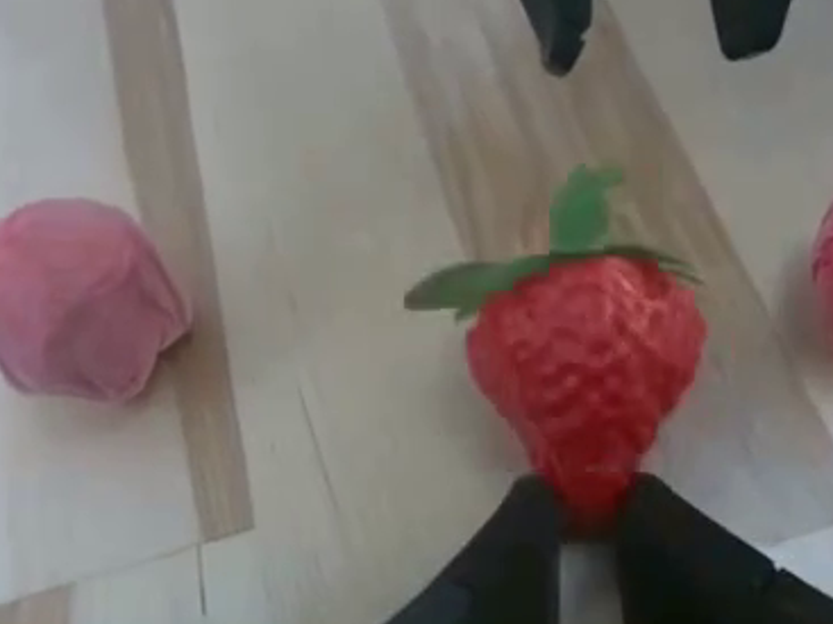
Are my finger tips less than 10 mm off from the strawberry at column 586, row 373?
no

